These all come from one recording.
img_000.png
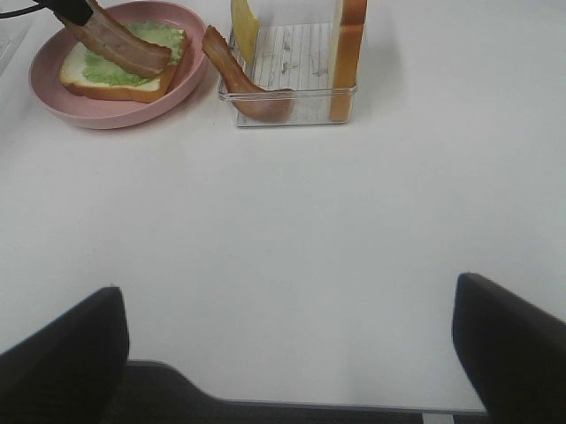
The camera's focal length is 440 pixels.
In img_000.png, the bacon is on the left.
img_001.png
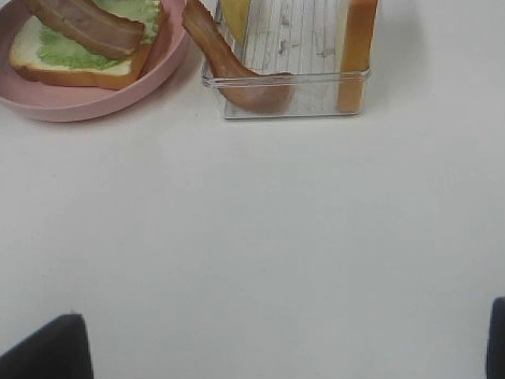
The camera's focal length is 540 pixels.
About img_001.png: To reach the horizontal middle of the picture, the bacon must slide right.
